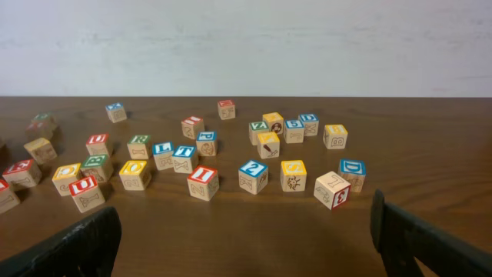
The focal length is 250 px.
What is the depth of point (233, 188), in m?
0.345
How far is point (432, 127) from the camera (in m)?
0.463
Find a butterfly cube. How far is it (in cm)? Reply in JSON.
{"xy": [204, 177], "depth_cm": 32.1}
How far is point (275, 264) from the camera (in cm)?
25.0
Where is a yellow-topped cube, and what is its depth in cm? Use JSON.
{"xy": [293, 168], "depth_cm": 32.8}
